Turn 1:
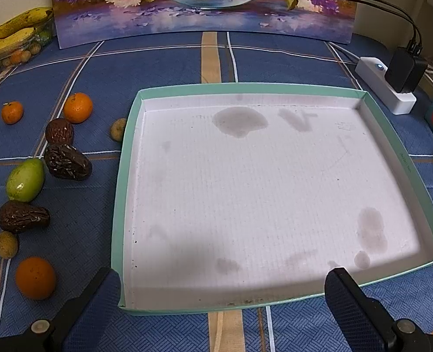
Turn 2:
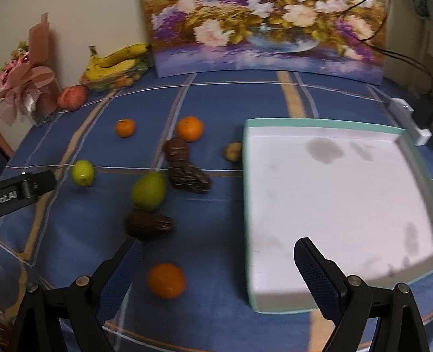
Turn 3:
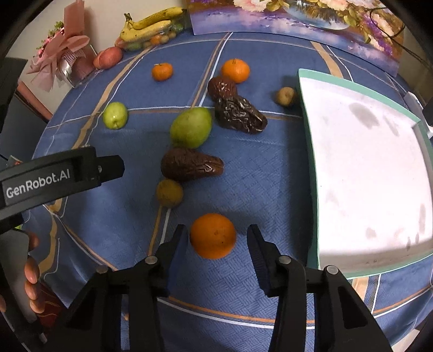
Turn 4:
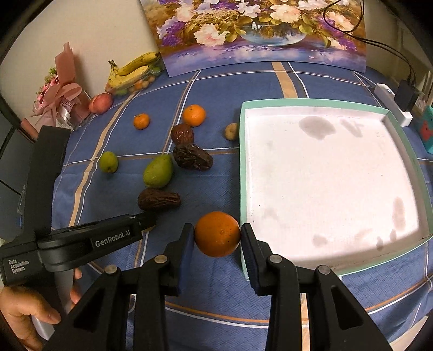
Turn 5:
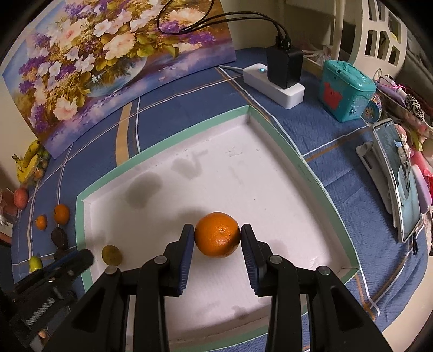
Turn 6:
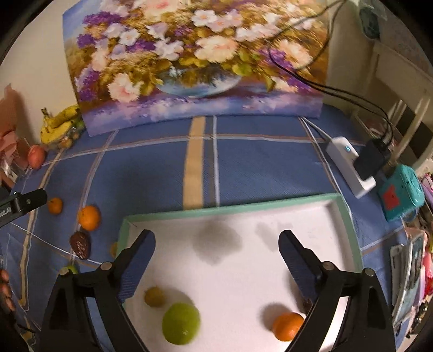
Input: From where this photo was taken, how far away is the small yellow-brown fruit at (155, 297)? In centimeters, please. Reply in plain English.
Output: It's roughly 13.9 centimeters from the lens.
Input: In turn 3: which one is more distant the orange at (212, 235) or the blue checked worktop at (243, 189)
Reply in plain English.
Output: The blue checked worktop is more distant.
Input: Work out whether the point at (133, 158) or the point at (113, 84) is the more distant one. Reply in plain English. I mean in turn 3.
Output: Farther: the point at (113, 84)
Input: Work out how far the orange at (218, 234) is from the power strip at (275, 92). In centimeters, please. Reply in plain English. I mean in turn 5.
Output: Approximately 23.3 centimeters.
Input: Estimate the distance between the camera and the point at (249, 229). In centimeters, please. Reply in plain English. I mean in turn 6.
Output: 19.7 centimeters, roughly.
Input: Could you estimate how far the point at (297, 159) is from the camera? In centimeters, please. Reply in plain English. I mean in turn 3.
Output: Somewhere near 14.9 centimeters.
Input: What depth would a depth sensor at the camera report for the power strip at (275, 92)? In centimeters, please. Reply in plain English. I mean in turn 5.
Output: Close to 22.3 centimeters.
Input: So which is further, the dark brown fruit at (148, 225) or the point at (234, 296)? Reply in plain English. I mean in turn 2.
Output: The dark brown fruit at (148, 225), it's more distant.
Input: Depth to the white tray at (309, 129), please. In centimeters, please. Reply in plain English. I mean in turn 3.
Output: About 12.7 centimeters.
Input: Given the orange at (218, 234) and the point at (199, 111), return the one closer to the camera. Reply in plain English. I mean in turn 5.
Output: The orange at (218, 234).
